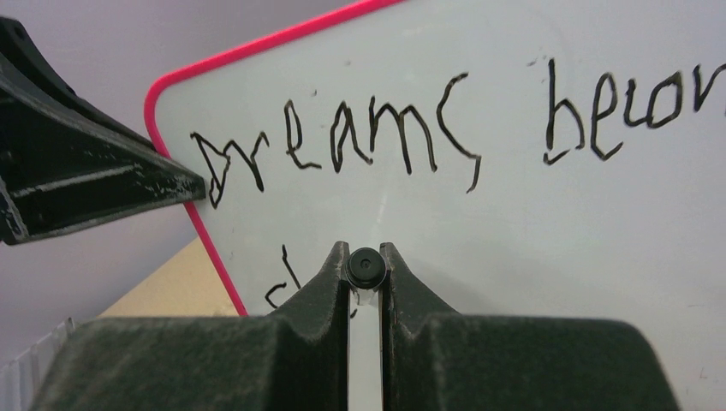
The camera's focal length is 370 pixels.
In camera coordinates, the board at (556, 223) has a depth of seven inches.
The z-distance from the camera to the surface at (341, 102) is seven inches.
The surface at (341, 102) lies at a distance from the surface at (417, 164) of about two inches.
When the surface at (625, 59) and the surface at (172, 200) are compared by distance to the camera, the closer is the surface at (625, 59).
Measured from the camera, the surface at (521, 30) is six inches away.
